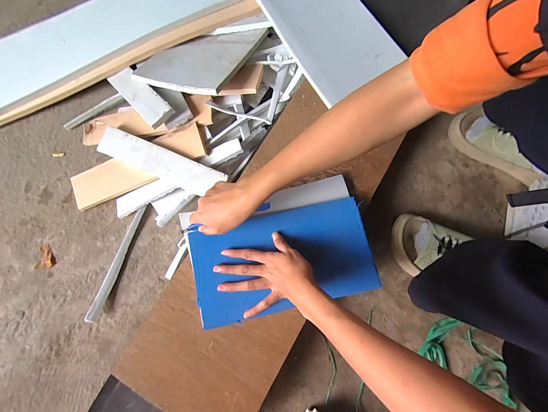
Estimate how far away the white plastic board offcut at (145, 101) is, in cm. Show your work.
Edge pixels: (118, 72), (164, 121)
Actual span ~ 13.9 cm
Apparent span = sqrt((164 - 118)**2 + (121 - 72)**2) = 67 px
Focal length ~ 250 px
Distance from the camera = focal length * actual span / apparent span = 250 * 13.9 / 67 = 51.9 cm
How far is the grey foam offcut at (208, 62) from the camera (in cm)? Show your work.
Edge pixels: (131, 76), (267, 29)
Actual span ~ 31.1 cm
Apparent span = sqrt((267 - 131)**2 + (76 - 29)**2) = 144 px
Distance from the camera = focal length * actual span / apparent span = 250 * 31.1 / 144 = 54.0 cm
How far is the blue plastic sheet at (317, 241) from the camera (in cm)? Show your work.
Edge pixels: (195, 281), (367, 240)
Actual span ~ 28.4 cm
Apparent span = sqrt((367 - 195)**2 + (281 - 240)**2) = 177 px
Distance from the camera = focal length * actual span / apparent span = 250 * 28.4 / 177 = 40.1 cm
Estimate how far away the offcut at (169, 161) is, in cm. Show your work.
Edge pixels: (101, 137), (213, 185)
Actual span ~ 23.5 cm
Apparent span = sqrt((213 - 101)**2 + (185 - 137)**2) = 122 px
Distance from the camera = focal length * actual span / apparent span = 250 * 23.5 / 122 = 48.2 cm
